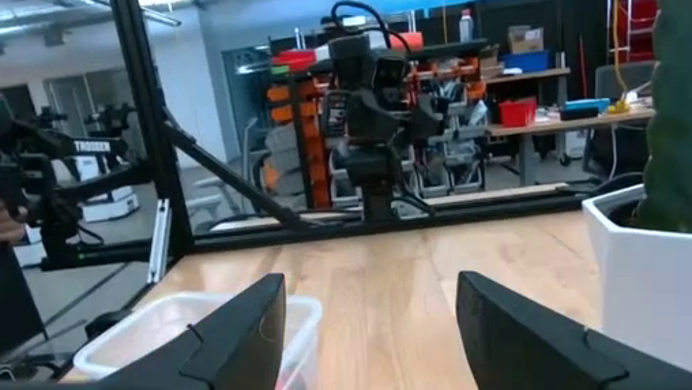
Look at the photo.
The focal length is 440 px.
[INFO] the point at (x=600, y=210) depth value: 13.8 inches
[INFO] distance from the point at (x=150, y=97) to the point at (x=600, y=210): 25.3 inches
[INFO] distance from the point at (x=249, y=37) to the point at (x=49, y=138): 183.7 inches
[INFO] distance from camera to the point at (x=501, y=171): 155.8 inches
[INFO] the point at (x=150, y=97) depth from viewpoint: 27.6 inches
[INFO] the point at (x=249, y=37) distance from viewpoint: 196.4 inches
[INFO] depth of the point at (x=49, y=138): 26.7 inches
